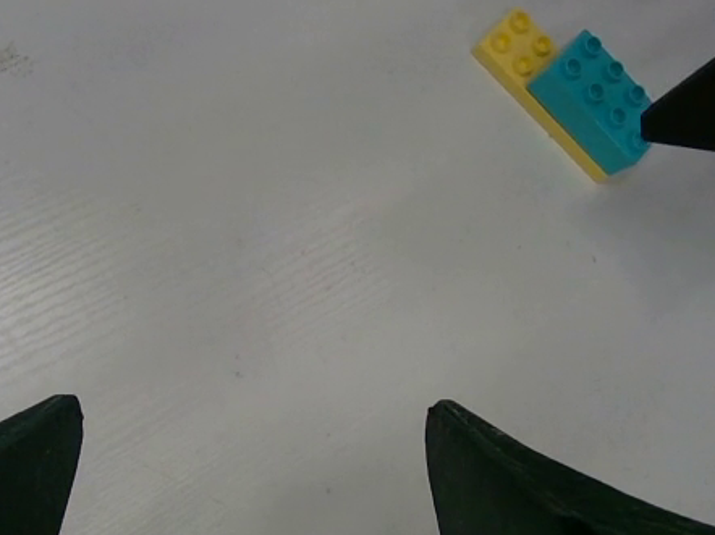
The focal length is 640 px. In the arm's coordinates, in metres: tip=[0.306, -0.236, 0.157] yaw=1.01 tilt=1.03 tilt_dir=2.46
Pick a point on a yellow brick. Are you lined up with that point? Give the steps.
Yellow brick: pixel (516, 50)
Where the gripper would land if it went straight down: (197, 418)
Offset right in the picture ≈ 0.155 m
Offset up in the picture ≈ 0.184 m
Picture right, in the arm's axes = (cos(yaw), sin(yaw)) = (cos(1.01), sin(1.01)) = (0.532, 0.847)
Picture up, in the arm's axes = (-sin(yaw), cos(yaw)) = (-0.847, 0.532)
Move = offset right · picture right + offset up · picture up = 0.155 · (0.532, 0.847) + 0.184 · (-0.847, 0.532) = (-0.073, 0.229) m
Goal = tip + move = (0.306, -0.236) + (-0.073, 0.229) = (0.233, -0.007) m
Distance to move = √((-0.073)² + 0.229²) = 0.240 m
Lined up (within 0.02 m)? 0.240 ≥ 0.02, so no
